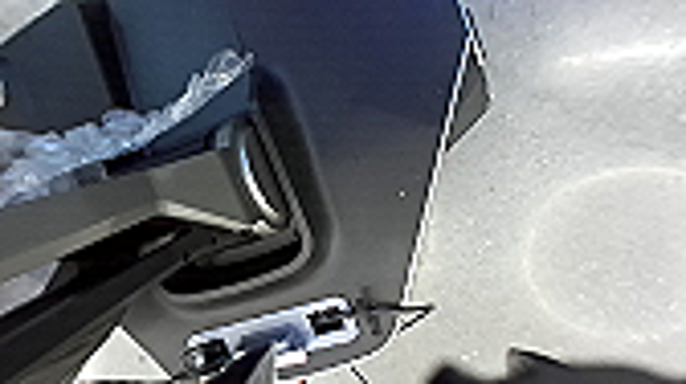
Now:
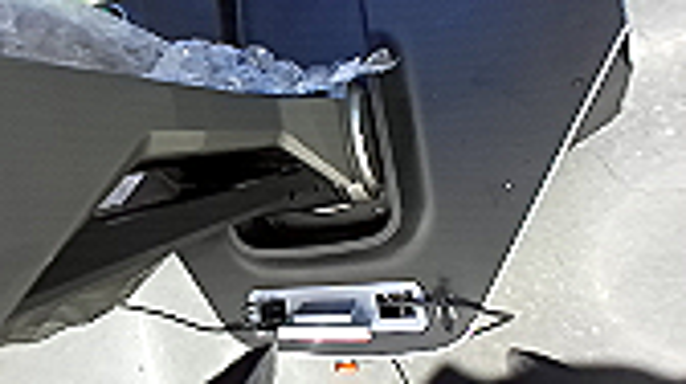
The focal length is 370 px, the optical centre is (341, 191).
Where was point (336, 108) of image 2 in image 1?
[221, 156]
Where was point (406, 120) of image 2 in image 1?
[298, 148]
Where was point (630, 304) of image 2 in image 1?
[544, 257]
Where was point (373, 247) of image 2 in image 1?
[294, 271]
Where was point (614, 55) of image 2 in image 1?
[465, 60]
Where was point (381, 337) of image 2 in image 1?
[317, 354]
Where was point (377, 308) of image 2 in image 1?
[311, 327]
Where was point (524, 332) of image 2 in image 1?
[463, 303]
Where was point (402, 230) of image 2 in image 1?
[316, 252]
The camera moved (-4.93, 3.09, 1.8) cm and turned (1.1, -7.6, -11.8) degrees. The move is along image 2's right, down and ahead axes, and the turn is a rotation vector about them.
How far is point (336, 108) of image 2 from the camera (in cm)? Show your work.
Same point in image 1: (221, 156)
Lens distortion: small
With the camera's turn undone = (221, 156) rotated by (-1.1, 7.6, 11.8) degrees = (282, 146)
Parallax in x = 282 − 336 = -54 px
Pixels from centre = 282 − 341 = -59 px
Depth = (focal length × move right − pixels from centre × move ahead) ÷ parallax = (370 × (-4.93) − (-59) × 1.8) ÷ (-54) = (-1824.1 − (-106.2)) ÷ (-54) = -1717.9 ÷ (-54) = 31.8 cm
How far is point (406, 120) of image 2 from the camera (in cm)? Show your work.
Same point in image 1: (298, 148)
Lens distortion: small
With the camera's turn undone = (298, 148) rotated by (-1.1, 7.6, 11.8) degrees = (356, 153)
Parallax in x = 356 − 406 = -50 px
Pixels from centre = 356 − 341 = 15 px
Depth = (focal length × move right − pixels from centre × move ahead) ÷ parallax = (370 × (-4.93) − 15 × 1.8) ÷ (-50) = (-1824.1 − 27) ÷ (-50) = -1851.1 ÷ (-50) = 37.0 cm
